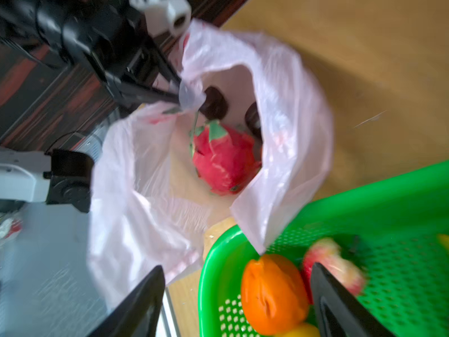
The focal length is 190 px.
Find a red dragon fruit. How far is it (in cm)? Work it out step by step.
Pixel: (226, 165)
Opposite edges: (209, 185), (236, 131)
Span in the image = sqrt((236 - 209)**2 + (185 - 131)**2) = 60 px
Actual span ~ 8.2 cm
Depth = focal length * actual span / span in the image = 190 * 8.2 / 60 = 26.0 cm
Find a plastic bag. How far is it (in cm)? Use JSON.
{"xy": [133, 218], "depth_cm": 14.3}
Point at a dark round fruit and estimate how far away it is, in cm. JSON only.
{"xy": [213, 109], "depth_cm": 37.3}
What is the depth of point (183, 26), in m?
0.25
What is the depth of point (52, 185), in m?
0.29
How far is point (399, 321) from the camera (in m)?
0.19
